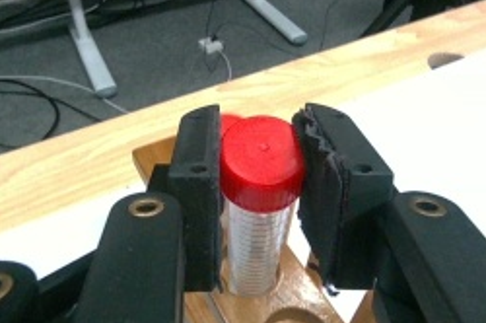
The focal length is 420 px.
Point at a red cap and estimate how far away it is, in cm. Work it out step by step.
Position in the image: (263, 164)
Opposite edges: (263, 117), (263, 211)
Size in the image = 211 - 117 = 94 px
True size ≈ 2.1 cm
Depth = focal length × true size / size in the image = 420 × 2.1 / 94 = 9.4 cm
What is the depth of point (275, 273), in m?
0.13
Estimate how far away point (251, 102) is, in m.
0.39
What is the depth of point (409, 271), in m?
0.06
